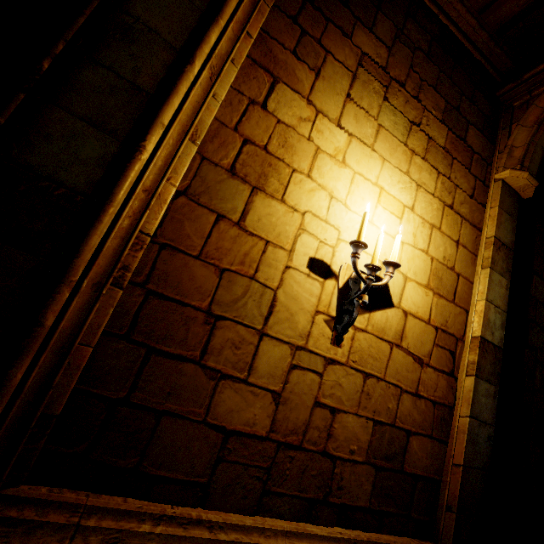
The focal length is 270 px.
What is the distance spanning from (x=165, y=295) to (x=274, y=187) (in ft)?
3.42

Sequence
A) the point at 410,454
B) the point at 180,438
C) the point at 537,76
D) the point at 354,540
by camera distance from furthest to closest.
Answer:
the point at 537,76, the point at 410,454, the point at 354,540, the point at 180,438

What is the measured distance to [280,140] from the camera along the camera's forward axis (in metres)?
2.01

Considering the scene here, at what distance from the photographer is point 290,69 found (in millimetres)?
2135

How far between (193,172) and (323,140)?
1.11 metres

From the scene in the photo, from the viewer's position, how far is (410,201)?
2506mm

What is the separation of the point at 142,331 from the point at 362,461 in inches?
70.9

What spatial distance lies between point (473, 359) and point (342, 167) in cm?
209

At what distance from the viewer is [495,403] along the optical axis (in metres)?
2.49

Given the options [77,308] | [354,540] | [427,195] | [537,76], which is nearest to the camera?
[77,308]

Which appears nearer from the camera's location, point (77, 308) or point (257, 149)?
point (77, 308)

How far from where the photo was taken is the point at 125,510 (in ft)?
4.39

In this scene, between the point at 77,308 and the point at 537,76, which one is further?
the point at 537,76

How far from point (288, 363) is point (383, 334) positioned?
2.85ft

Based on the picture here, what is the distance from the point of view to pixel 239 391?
1.69 m

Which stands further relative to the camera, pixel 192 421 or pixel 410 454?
pixel 410 454

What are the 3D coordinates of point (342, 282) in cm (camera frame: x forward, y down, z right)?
(206, 8, 53)

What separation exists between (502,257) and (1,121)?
3949mm

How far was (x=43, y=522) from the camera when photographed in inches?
46.5

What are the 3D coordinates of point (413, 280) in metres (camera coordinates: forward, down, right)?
(2.40, 0.07, 1.25)

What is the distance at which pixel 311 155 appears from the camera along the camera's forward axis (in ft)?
6.96

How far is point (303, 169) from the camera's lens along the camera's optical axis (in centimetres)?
207

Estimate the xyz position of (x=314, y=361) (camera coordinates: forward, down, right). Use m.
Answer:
(1.91, 0.63, 0.30)
